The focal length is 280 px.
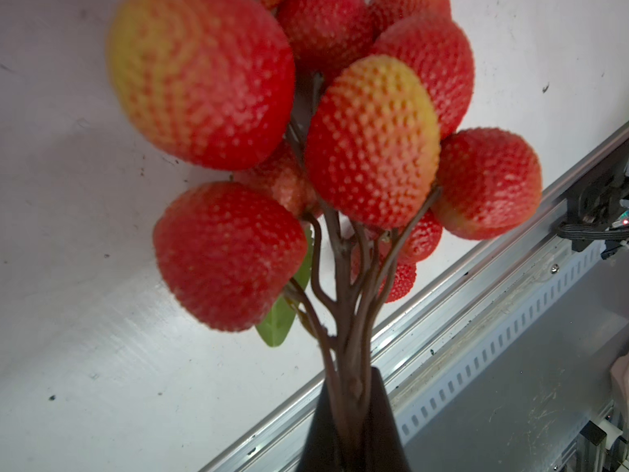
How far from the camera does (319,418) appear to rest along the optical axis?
7.2 centimetres

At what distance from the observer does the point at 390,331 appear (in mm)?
197

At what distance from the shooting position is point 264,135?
6.6cm

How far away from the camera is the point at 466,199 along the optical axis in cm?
7.8

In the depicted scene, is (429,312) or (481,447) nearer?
(429,312)

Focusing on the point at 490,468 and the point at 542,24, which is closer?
the point at 542,24

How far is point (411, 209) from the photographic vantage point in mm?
75

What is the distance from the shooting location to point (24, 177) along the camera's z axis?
106mm

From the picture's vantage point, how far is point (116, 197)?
116 millimetres

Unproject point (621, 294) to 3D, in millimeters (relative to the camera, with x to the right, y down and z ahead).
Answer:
(420, 75, 336)

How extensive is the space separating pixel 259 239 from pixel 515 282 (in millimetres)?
259

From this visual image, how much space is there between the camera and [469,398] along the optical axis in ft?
0.871

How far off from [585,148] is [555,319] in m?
0.178

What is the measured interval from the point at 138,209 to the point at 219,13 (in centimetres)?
8.9

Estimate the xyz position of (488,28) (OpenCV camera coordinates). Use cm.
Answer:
(10.1, -11.3, 14.8)

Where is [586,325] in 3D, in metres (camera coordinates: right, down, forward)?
(0.352, 0.108, 0.322)

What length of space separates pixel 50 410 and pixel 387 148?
17.4 cm

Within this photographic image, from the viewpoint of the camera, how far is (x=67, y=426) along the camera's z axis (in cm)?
13.8

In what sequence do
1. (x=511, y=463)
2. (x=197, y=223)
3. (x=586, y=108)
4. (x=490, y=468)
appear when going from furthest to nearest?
(x=511, y=463), (x=490, y=468), (x=586, y=108), (x=197, y=223)

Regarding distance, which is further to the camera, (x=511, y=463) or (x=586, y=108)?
(x=511, y=463)

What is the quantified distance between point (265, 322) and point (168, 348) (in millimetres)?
55

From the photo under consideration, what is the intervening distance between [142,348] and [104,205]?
64 mm

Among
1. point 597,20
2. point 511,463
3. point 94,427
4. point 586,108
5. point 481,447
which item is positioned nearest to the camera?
point 94,427
